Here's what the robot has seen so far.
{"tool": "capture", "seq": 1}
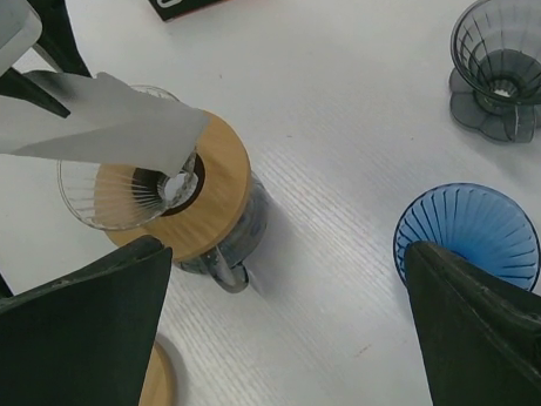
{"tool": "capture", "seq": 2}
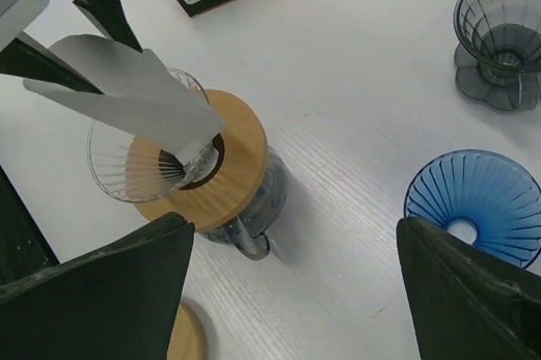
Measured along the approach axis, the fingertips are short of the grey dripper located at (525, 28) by 25.3 cm.
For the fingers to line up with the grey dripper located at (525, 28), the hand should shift 20.5 cm to the right.
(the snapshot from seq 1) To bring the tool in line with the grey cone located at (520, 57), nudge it right.
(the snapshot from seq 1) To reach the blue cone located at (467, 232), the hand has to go right.
